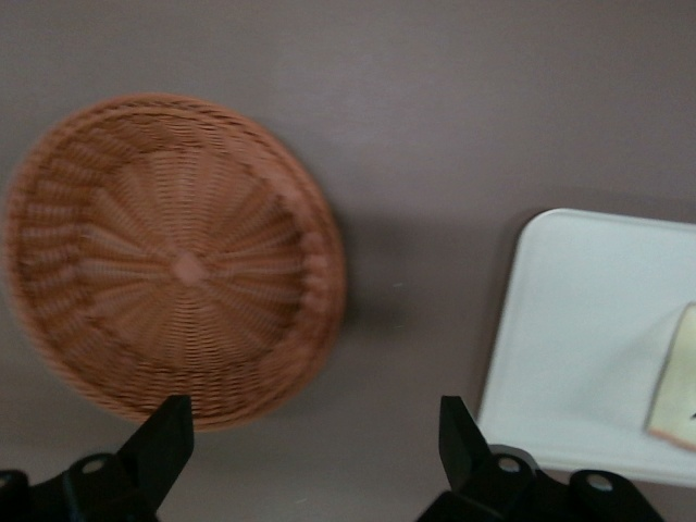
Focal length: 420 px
what correction lines the end effector up with the basket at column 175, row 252? horizontal and vertical

151 mm left and 26 mm up to line up with the basket.

how far ahead along the gripper direction is the basket

Approximately 239 mm.

